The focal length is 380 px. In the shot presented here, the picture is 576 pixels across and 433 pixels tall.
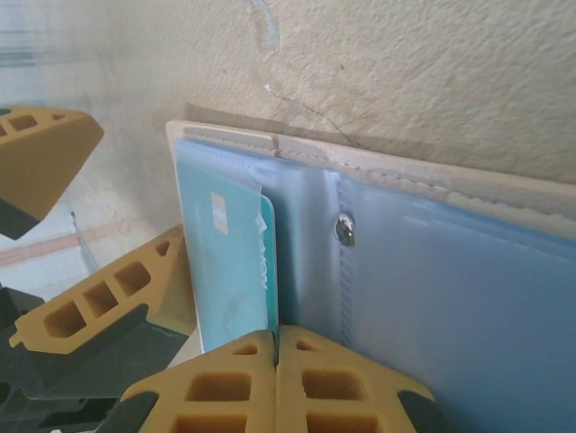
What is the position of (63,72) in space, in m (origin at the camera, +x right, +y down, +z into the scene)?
(-0.195, -0.125, 0.323)

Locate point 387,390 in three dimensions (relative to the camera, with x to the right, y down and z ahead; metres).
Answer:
(0.017, 0.029, 0.065)

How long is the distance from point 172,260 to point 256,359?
69 mm

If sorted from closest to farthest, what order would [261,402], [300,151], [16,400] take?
[261,402]
[300,151]
[16,400]

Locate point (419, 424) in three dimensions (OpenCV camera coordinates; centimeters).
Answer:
(1.9, 3.0, 5.6)

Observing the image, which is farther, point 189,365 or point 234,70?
point 234,70

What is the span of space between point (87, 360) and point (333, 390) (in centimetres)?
7.7

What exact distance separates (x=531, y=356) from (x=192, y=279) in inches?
4.19

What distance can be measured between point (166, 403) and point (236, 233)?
0.153 ft

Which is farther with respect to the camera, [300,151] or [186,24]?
[186,24]

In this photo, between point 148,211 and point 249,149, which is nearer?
point 249,149

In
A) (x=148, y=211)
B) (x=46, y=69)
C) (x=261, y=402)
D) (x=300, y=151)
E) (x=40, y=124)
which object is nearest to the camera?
(x=261, y=402)

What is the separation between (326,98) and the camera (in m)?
0.075

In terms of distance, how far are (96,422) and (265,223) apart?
123 mm

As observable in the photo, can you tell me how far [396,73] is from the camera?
0.199 ft

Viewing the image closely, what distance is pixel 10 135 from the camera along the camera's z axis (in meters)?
0.165

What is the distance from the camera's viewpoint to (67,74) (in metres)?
0.311

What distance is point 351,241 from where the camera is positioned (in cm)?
7.5

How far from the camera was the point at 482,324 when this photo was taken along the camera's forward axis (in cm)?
5.7

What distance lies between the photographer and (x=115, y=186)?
0.872 feet

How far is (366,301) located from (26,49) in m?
0.655

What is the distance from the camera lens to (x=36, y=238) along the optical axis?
2.053ft

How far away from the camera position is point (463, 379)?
2.46 inches
